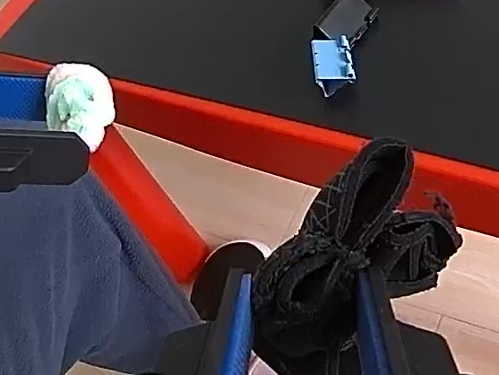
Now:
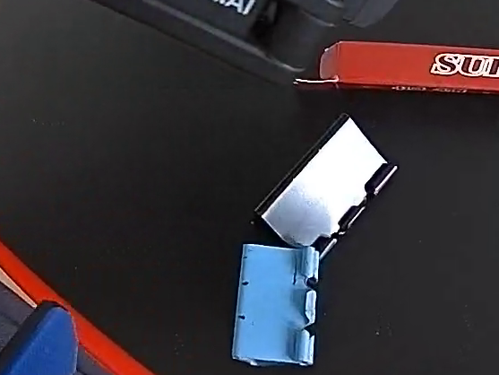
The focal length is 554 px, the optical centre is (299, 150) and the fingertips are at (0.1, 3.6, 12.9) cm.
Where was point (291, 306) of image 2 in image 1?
[340, 59]
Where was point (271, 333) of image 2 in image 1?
[333, 68]
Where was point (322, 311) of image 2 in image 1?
[355, 64]
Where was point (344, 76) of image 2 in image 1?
out of view
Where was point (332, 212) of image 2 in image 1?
[351, 27]
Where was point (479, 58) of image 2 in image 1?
out of view
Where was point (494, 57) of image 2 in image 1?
out of view
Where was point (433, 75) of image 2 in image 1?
out of view
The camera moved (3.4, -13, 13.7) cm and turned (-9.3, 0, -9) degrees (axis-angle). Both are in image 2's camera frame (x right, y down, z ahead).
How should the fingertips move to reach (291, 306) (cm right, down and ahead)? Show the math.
In image 1: (340, 59)
Lens distortion: small
Corrected for the turn = (340, 59) rotated by (9.3, 0, 9) degrees = (363, -28)
Shift in y = -28 - 306 = -334 px
Pixels from centre = -28 - 150 = -178 px
Depth = (focal length · move down - pixels from centre · move ahead) / shift = (554 · (-13) - (-178) · 13.7) / (-334) = (-7202 - (-2438.6)) / (-334) = -4763.4 / (-334) = 14.3 cm
Right of the camera = (x - centre x) · depth / focal length = (291 - 299) · 14.3 / 554 = -0.2 cm
Down from the camera = (y - centre y) · depth / focal length = (306 - 150) · 14.3 / 554 = 4.0 cm
Offset = (right, down, depth) - fingertips = (-0.2, 4.0, 14.3) - (0.1, 3.6, 12.9) = (-0.3, 0.4, 1.4) cm
Between the fingers? maybe
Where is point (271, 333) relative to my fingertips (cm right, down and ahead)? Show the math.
In image 1: (333, 68)
Lens distortion: small
Corrected for the turn = (333, 68) rotated by (9.3, 0, 9) degrees = (354, -20)
Shift in y = -20 - 333 = -353 px
Pixels from centre = -20 - 150 = -170 px
Depth = (focal length · move down - pixels from centre · move ahead) / shift = (554 · (-13) - (-170) · 13.7) / (-353) = (-7202 - (-2329)) / (-353) = -4873 / (-353) = 13.8 cm
Right of the camera = (x - centre x) · depth / focal length = (271 - 299) · 13.8 / 554 = -0.7 cm
Down from the camera = (y - centre y) · depth / focal length = (333 - 150) · 13.8 / 554 = 4.6 cm
Offset = (right, down, depth) - fingertips = (-0.7, 4.6, 13.8) - (0.1, 3.6, 12.9) = (-0.8, 1.0, 0.9) cm
Between the fingers? maybe
